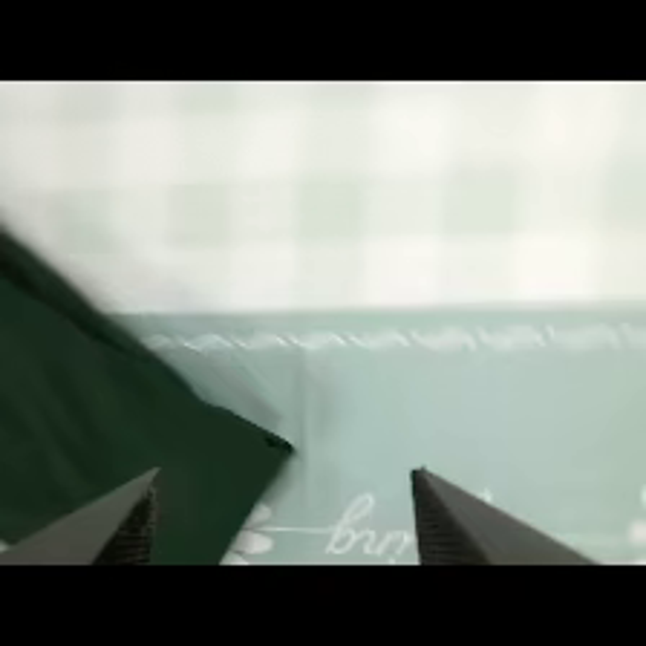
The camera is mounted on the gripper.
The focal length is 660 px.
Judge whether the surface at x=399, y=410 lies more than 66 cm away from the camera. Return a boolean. False
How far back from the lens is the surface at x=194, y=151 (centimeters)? Roughly 39.6 cm.
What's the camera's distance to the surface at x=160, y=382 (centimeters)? Roughly 41.2 cm.
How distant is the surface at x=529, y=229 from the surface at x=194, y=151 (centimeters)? Roughly 19.6 cm.
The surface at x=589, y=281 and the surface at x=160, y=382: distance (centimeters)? Roughly 25.1 cm.
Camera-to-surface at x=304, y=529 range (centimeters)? Roughly 40.9 cm.
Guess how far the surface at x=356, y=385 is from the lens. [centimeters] Roughly 38.7 cm.
